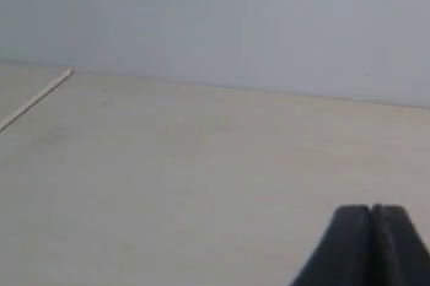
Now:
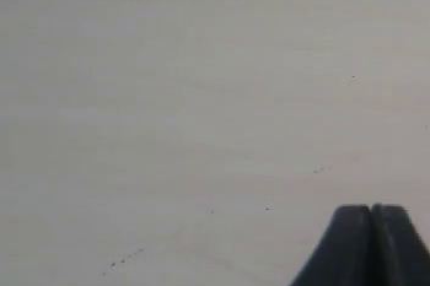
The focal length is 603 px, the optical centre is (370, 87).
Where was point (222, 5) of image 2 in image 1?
[259, 159]
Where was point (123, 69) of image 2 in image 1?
[164, 226]
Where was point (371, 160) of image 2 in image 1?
out of view
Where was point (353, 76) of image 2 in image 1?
hidden
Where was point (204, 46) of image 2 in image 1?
[240, 202]
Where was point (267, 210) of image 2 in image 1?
out of view
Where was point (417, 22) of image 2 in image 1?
out of view
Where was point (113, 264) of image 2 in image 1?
out of view
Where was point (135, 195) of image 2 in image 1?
out of view
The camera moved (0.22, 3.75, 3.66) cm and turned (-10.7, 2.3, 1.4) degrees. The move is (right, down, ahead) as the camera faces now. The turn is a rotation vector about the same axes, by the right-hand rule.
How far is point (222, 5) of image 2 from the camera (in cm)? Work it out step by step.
Same point in image 1: (259, 159)
Lens distortion: small
With the camera's turn undone = (259, 159) rotated by (10.7, -2.3, -1.4) degrees = (235, 49)
Parallax in y = 49 - 5 = 44 px
Pixels from centre = 49 - 87 = -38 px
Depth = (focal length * move down - pixels from centre * move ahead) / parallax = (603 * 3.75 - (-38) * 3.66) / 44 = (2261.25 - (-139.08)) / 44 = 2400.33 / 44 = 54.6 cm
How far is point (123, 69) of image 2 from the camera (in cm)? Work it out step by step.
Same point in image 1: (164, 226)
Lens distortion: small
With the camera's turn undone = (164, 226) rotated by (10.7, -2.3, -1.4) degrees = (144, 117)
Parallax in y = 117 - 69 = 48 px
Pixels from centre = 117 - 87 = 30 px
Depth = (focal length * move down - pixels from centre * move ahead) / parallax = (603 * 3.75 - 30 * 3.66) / 48 = (2261.25 - 109.8) / 48 = 2151.45 / 48 = 44.8 cm
